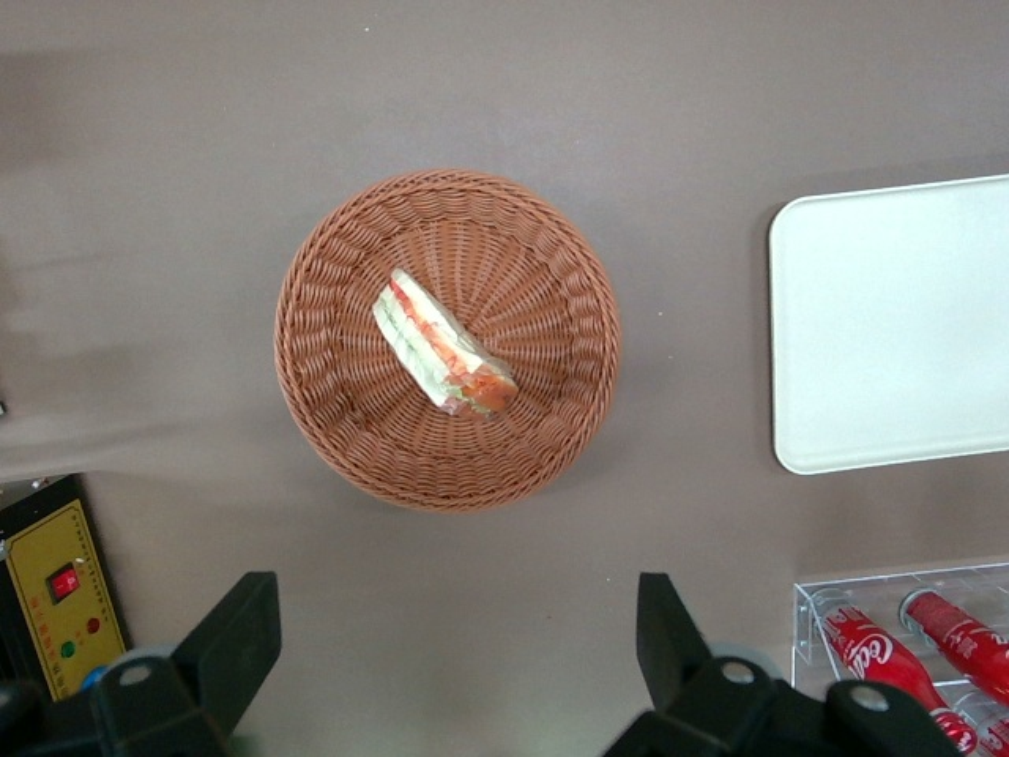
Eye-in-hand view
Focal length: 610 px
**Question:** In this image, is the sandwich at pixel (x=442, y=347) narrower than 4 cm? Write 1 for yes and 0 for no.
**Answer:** 0

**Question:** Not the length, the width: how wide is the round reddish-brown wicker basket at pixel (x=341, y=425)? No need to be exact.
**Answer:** 29 cm.

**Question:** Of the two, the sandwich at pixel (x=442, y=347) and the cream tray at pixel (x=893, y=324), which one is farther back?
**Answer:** The cream tray.

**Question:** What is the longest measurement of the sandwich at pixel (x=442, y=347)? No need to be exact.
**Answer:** 14 cm.

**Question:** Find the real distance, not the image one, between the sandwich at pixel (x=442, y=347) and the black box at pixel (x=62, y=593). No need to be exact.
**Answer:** 41 cm.

